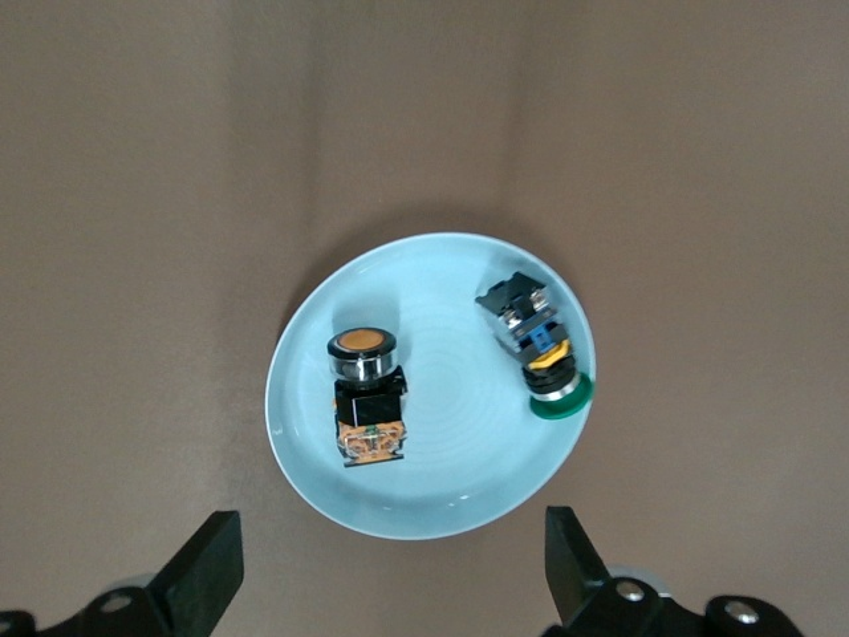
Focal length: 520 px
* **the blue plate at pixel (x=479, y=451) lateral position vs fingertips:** right 4.2 centimeters
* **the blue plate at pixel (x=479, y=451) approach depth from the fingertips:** 15.5 centimeters
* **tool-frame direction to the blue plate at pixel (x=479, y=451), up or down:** down
